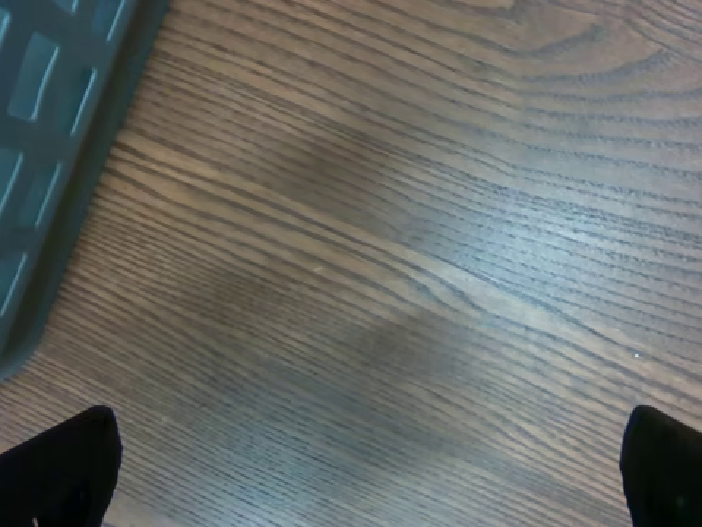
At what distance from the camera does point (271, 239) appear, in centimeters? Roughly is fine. 22
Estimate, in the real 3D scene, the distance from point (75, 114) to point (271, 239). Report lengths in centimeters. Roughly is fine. 9
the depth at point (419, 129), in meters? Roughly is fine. 0.21
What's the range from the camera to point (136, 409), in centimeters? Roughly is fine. 23
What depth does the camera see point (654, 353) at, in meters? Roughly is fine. 0.21
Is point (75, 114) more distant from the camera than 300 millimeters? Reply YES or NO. NO
